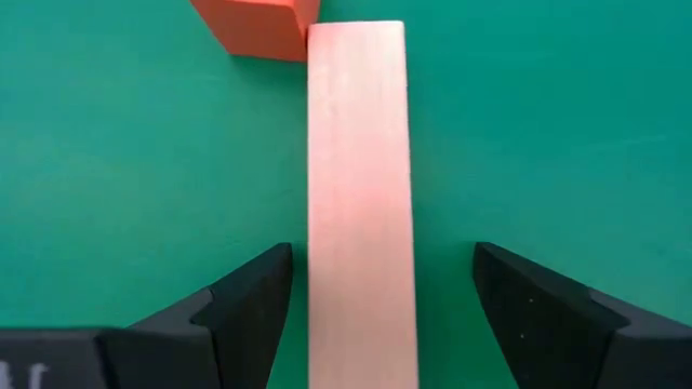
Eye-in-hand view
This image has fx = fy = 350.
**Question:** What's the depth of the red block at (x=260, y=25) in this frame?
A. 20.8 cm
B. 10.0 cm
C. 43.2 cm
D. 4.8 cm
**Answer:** B. 10.0 cm

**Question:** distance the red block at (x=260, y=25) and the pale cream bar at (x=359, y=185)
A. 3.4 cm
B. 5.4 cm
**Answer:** B. 5.4 cm

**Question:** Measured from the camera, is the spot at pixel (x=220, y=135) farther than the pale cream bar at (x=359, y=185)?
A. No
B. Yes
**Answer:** B. Yes

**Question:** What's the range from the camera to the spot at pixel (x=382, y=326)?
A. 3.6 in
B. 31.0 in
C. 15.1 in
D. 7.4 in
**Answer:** A. 3.6 in

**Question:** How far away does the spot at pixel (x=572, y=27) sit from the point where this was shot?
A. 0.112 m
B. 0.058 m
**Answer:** A. 0.112 m

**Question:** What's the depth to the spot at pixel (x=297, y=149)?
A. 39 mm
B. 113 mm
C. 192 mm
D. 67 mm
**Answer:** B. 113 mm

